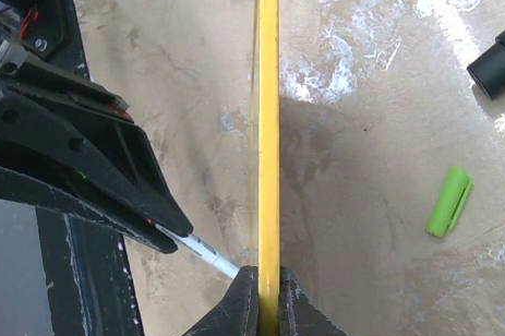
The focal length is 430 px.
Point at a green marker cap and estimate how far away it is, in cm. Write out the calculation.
Pixel: (457, 186)
Endpoints: (436, 236), (463, 172)
Span in the image = sqrt((463 - 436)^2 + (236 - 172)^2) = 69 px
True span ≈ 4.0 cm
Depth = focal length * true span / span in the image = 430 * 4.0 / 69 = 24.9 cm
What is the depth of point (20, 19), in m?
0.509
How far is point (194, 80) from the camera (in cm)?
37.7
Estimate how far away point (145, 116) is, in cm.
40.4
